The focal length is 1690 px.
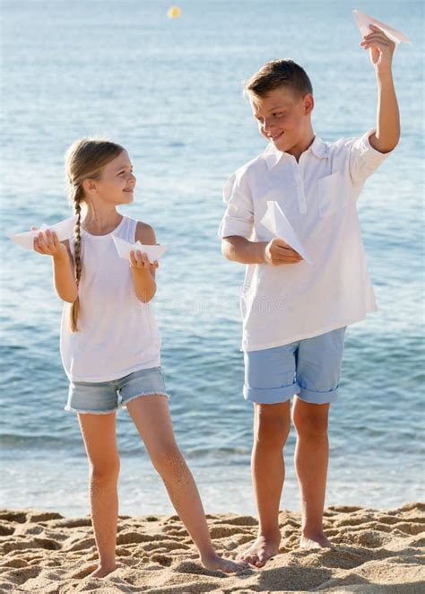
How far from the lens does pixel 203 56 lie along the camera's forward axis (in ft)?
255

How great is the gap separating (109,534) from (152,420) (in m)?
0.61

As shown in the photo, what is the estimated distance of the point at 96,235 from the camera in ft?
20.6

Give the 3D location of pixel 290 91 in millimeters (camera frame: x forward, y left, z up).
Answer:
(6195, -288, 756)

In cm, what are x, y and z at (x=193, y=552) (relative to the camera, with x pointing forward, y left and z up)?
(705, 8, -107)

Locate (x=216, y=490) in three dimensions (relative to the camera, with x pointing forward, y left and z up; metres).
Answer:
(10.50, -0.03, -1.20)

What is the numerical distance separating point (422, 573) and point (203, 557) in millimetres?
882

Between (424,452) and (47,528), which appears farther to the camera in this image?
(424,452)

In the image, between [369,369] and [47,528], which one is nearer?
[47,528]

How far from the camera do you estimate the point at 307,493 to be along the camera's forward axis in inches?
263

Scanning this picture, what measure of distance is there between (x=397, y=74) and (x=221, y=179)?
99.7ft

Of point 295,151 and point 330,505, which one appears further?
point 330,505

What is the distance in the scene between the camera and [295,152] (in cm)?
636

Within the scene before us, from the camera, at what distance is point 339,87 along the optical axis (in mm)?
53326

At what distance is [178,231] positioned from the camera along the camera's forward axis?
22.5 m

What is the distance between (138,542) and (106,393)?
5.79ft

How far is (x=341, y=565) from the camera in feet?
20.3

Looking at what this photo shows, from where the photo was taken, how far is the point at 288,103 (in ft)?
20.3

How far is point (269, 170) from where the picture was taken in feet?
20.8

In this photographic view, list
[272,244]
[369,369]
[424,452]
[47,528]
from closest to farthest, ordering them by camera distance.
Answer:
[272,244]
[47,528]
[424,452]
[369,369]

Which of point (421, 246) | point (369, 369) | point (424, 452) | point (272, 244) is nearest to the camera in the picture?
point (272, 244)

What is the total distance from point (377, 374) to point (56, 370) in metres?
2.74

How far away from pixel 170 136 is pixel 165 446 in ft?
104
